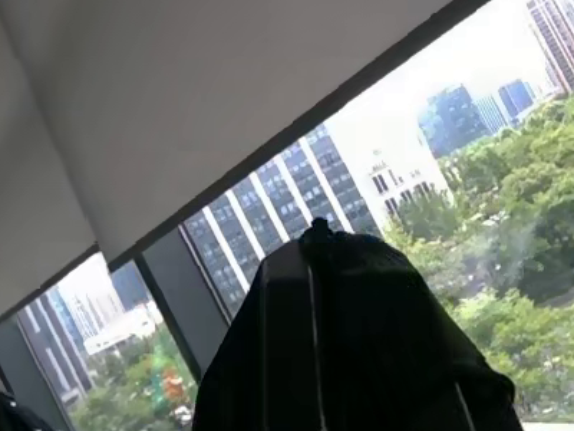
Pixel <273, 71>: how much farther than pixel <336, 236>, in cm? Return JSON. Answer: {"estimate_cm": 75.6}
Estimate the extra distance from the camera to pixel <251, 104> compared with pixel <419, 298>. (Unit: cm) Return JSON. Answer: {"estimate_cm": 82.0}
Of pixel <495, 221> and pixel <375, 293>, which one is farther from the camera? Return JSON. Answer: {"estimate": "pixel <495, 221>"}
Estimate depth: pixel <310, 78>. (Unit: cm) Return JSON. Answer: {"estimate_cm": 81.3}
